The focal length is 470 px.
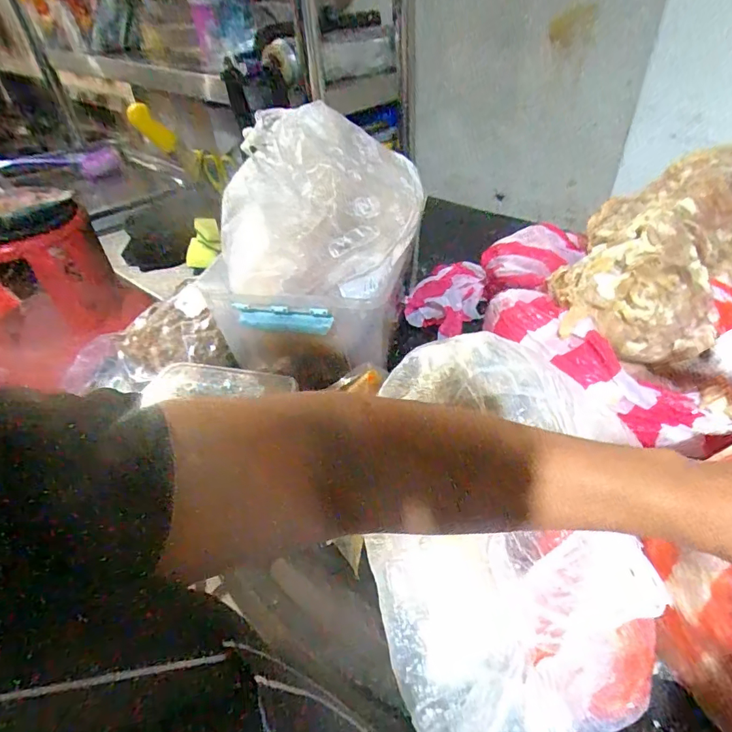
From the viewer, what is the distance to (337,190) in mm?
507

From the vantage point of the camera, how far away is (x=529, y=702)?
28.5cm

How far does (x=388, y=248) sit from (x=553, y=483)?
34.5cm

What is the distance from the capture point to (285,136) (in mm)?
490

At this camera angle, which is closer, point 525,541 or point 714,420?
point 525,541

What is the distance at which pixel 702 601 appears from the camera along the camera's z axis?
0.29 meters

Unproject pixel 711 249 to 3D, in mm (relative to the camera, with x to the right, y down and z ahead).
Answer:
(315, -107, 414)

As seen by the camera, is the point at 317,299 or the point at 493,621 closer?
the point at 493,621

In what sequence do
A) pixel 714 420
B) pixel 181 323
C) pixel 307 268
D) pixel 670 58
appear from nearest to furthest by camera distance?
pixel 714 420
pixel 307 268
pixel 181 323
pixel 670 58

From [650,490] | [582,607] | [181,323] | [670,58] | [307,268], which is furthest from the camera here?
[670,58]

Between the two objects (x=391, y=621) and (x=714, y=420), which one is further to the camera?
(x=714, y=420)

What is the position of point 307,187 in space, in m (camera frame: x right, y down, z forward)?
(-0.058, -0.180, 0.483)

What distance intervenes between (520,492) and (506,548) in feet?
0.26

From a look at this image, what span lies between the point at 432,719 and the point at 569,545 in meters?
0.14

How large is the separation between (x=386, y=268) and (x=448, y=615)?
1.149ft

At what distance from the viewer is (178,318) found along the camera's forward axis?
63.8cm

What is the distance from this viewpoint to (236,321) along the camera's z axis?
54.7 cm

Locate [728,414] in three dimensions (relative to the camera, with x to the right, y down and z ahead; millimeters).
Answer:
(303, 40, 376)

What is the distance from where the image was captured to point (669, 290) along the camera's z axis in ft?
1.27

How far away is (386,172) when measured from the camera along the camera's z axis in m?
0.55

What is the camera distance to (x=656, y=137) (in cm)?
79.2

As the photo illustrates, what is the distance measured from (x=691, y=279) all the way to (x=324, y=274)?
13.68 inches

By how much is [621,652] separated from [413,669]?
5.35 inches
